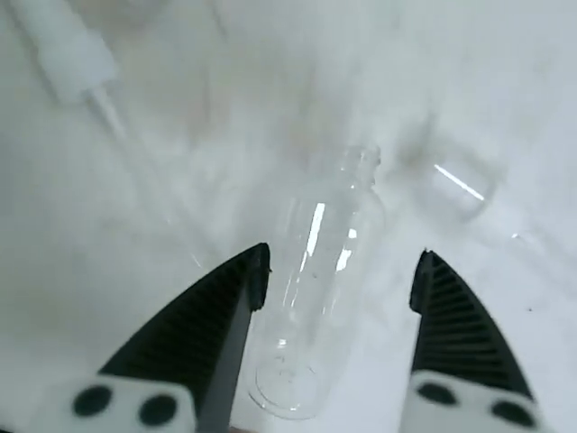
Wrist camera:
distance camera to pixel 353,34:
0.143 metres
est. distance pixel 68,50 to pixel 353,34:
0.102 metres
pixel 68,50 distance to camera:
0.147 metres
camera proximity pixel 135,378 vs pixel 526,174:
Pixel 135,378
